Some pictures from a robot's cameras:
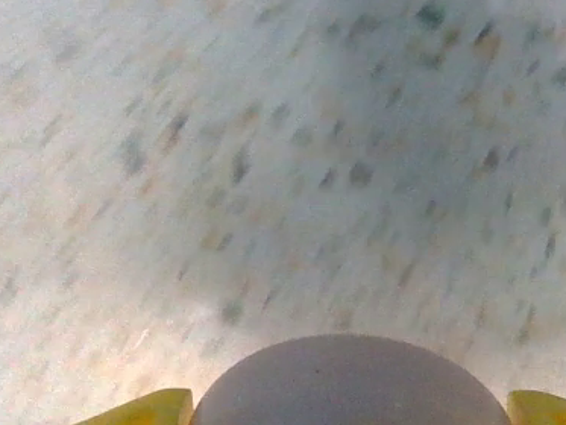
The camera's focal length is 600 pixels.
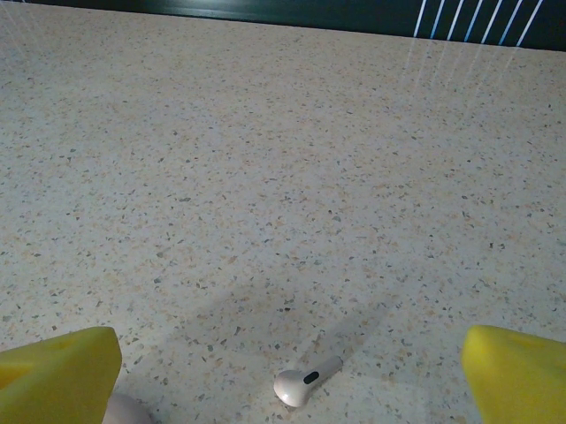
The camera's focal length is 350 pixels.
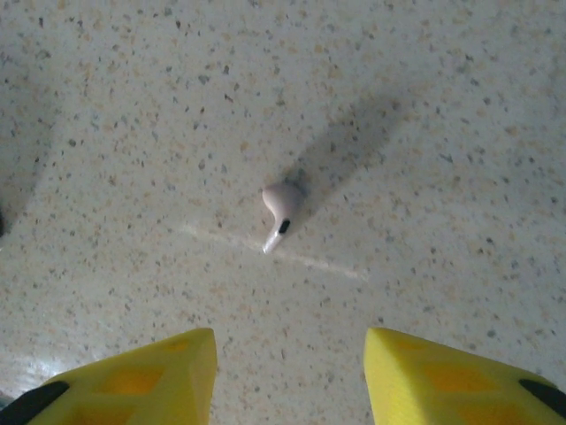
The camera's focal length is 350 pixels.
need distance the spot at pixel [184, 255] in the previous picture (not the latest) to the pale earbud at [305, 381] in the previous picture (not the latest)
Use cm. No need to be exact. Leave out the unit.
10
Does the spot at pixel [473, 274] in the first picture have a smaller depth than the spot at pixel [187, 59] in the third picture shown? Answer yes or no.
Yes.
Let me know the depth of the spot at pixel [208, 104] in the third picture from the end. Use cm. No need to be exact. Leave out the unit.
9
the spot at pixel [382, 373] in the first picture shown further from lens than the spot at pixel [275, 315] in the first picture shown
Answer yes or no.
No.
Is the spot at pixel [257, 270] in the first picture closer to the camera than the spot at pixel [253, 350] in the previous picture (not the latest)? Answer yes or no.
Yes.
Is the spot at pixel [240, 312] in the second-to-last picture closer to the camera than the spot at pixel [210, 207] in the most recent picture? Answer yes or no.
No.
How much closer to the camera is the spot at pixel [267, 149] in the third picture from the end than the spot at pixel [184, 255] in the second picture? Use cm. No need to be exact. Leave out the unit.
12
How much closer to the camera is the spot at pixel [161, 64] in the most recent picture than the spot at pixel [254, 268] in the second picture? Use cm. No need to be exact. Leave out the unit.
6
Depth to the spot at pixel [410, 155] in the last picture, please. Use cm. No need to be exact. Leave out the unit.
13
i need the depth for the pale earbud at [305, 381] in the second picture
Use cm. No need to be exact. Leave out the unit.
15
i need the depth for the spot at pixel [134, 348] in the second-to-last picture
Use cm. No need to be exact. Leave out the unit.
17
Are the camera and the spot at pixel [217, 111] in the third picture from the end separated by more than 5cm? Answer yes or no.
Yes.
